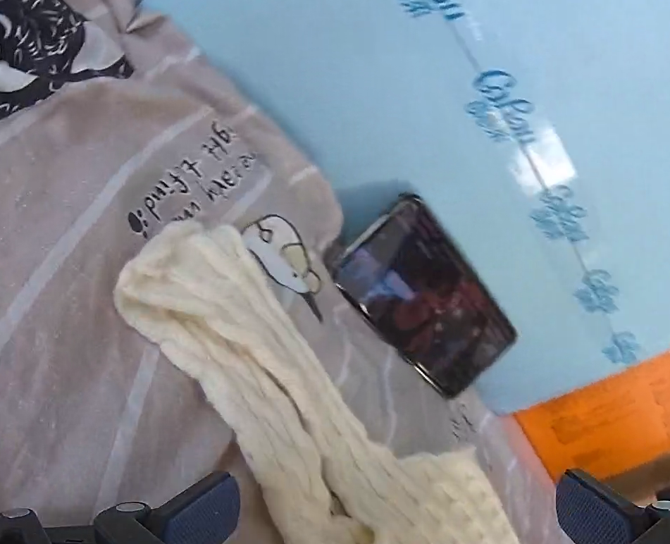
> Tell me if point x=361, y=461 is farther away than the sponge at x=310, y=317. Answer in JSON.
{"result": null}
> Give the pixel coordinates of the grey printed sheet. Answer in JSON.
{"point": [10, 301]}
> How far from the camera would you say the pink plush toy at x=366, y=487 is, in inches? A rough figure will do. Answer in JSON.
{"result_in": null}
